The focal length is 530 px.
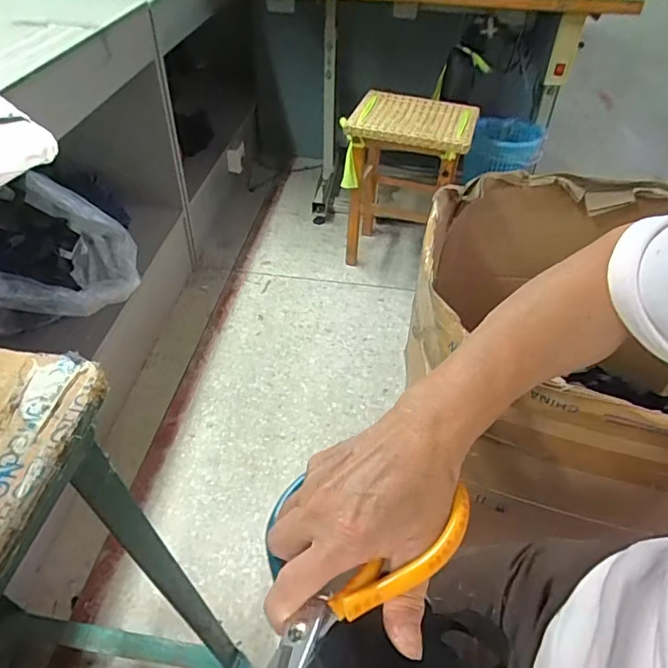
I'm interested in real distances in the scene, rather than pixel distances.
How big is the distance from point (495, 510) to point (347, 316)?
0.894 metres

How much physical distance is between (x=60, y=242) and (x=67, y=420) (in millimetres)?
867

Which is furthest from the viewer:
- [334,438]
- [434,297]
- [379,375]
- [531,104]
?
[531,104]

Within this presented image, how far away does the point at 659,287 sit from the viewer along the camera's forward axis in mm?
298

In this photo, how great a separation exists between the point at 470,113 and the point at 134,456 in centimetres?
124.0

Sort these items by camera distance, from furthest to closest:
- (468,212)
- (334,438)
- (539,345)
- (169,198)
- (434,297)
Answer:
(169,198), (334,438), (468,212), (434,297), (539,345)

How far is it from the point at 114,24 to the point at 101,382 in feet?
3.793

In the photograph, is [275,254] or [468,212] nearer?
[468,212]

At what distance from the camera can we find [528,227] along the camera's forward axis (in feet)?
3.367

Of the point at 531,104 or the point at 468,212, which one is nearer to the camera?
the point at 468,212

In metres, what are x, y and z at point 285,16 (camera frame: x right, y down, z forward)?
(-0.143, -0.939, 1.561)

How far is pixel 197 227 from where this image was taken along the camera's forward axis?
189.2 centimetres

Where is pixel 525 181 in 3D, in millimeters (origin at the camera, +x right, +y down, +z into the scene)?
(358, -286, 985)

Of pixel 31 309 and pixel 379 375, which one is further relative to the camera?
pixel 379 375

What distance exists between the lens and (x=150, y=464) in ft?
3.968

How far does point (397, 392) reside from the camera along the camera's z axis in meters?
1.413

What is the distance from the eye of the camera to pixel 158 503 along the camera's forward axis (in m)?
1.141

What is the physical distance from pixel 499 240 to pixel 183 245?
1.063 meters

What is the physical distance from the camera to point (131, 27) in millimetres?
1232

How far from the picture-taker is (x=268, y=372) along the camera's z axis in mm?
1450

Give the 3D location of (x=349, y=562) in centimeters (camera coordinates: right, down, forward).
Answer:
(0.8, 11.5, 26.6)

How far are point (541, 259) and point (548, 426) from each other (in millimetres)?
560

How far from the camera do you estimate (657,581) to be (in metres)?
0.347
